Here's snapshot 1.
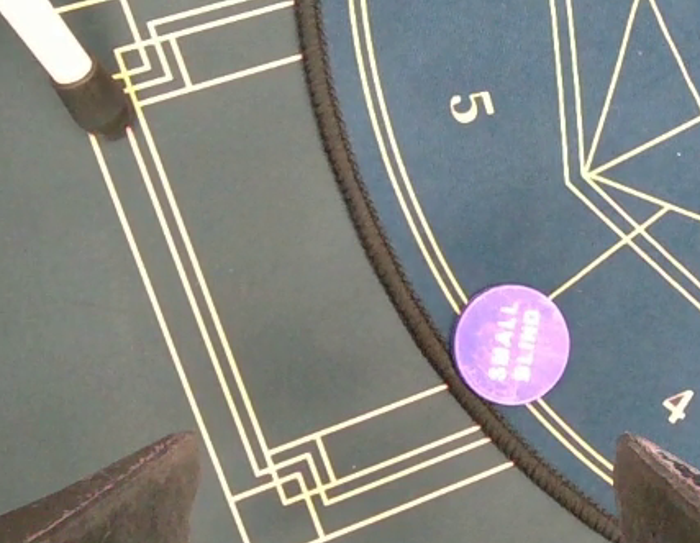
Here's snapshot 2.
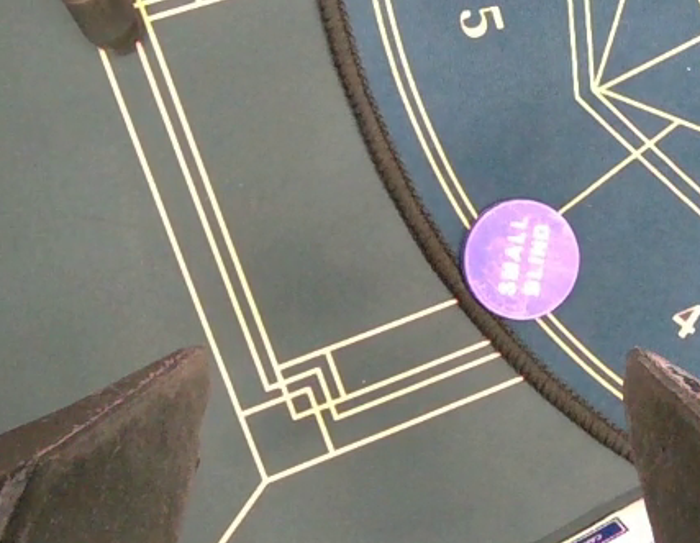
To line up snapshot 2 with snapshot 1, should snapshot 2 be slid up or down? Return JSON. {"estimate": "down"}
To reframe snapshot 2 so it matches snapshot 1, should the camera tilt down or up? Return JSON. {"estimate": "up"}
